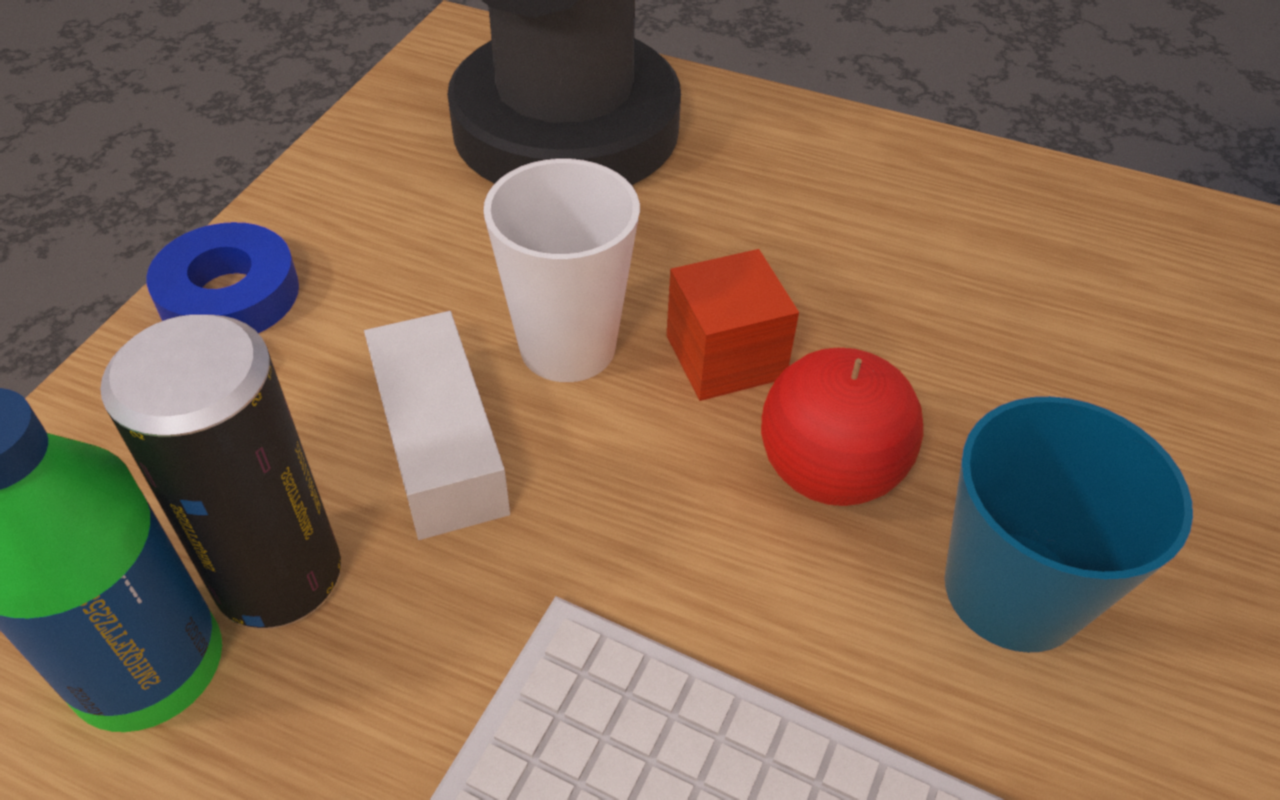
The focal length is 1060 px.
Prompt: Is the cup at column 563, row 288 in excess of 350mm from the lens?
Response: yes

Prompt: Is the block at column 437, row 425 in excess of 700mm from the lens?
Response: no

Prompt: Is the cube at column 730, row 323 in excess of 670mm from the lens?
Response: no

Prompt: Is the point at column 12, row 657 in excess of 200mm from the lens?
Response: yes

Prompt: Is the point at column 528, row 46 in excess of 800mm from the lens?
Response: no

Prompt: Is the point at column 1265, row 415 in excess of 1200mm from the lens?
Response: no

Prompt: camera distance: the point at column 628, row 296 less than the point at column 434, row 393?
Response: no

